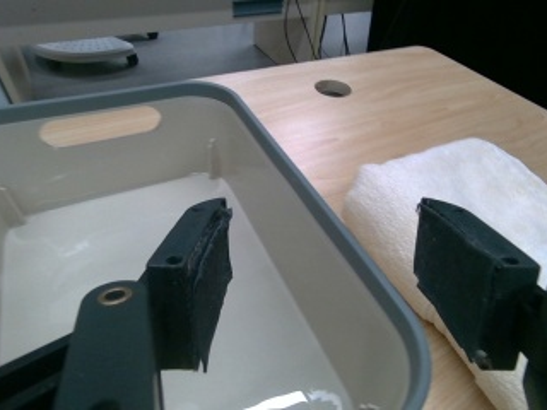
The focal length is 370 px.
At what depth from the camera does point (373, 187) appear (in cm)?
26.5

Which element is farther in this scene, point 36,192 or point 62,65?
point 62,65

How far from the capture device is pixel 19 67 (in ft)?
4.70

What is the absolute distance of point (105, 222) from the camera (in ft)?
0.96

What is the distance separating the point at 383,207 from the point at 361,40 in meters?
1.75

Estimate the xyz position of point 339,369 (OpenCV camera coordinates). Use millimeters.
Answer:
(38, 96, 213)

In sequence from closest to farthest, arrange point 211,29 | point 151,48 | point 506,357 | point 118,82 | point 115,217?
point 506,357
point 115,217
point 118,82
point 151,48
point 211,29

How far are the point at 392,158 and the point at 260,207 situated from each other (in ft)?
0.60

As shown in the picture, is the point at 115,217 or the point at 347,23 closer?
the point at 115,217

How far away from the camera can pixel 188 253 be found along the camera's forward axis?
7.3 centimetres

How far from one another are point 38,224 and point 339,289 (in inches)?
9.30

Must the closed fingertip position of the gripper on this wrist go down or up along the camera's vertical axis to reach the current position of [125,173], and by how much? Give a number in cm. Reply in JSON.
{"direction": "up", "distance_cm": 3.4}

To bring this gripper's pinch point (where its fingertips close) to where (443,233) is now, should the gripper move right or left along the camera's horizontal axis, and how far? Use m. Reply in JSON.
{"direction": "right", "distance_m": 0.027}

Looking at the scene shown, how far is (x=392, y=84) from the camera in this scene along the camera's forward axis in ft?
1.68

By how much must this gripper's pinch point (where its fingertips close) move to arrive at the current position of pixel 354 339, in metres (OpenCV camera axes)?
(0.029, 0.061, 0.075)

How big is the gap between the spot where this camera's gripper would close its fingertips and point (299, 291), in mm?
136

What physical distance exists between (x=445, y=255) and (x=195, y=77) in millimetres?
1791

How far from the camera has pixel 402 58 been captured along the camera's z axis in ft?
1.91

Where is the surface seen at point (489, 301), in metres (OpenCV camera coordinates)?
(0.042, 0.019, 0.070)

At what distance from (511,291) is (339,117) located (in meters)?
0.39

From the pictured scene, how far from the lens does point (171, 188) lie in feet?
1.07

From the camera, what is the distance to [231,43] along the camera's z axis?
2036mm

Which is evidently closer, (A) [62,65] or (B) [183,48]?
(A) [62,65]

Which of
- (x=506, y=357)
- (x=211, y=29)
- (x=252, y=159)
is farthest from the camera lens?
(x=211, y=29)

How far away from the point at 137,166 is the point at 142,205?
33mm

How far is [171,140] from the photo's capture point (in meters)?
0.31

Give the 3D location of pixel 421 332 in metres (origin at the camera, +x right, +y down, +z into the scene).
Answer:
(0.059, 0.051, 0.146)
